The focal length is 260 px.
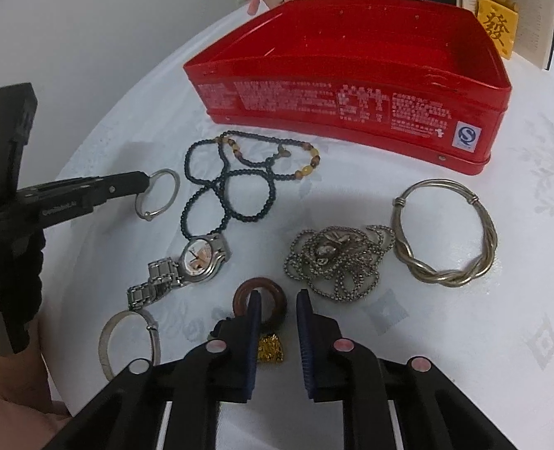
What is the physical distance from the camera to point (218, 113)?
217mm

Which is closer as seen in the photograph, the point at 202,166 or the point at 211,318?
the point at 211,318

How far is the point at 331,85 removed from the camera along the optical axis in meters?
0.136

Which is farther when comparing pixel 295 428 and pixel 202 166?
pixel 202 166

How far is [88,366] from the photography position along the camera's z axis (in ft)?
0.459

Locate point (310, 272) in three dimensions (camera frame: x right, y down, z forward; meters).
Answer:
(0.018, 0.025, 0.132)

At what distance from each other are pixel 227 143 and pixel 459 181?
7.15 inches

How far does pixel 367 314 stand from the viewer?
11.3cm

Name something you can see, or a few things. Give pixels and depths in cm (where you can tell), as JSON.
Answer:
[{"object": "gold charm", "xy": [271, 348], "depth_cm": 11.6}, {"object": "silver chain", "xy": [336, 264]}, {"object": "watch", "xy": [199, 262], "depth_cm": 14.9}, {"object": "twisted silver bangle", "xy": [444, 235]}, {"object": "open book", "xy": [527, 7]}, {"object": "yellow ornament", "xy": [496, 28]}]

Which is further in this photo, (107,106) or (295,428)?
(107,106)

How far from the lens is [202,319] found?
0.445 feet

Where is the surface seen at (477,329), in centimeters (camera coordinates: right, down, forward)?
(10.0, 5.1, 8.9)

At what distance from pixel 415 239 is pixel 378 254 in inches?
0.91

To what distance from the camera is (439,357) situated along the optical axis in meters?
0.090

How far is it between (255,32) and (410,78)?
22.2 centimetres

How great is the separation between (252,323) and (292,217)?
7.6 cm

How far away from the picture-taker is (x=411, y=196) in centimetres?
13.7

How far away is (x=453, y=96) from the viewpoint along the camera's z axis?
0.097m
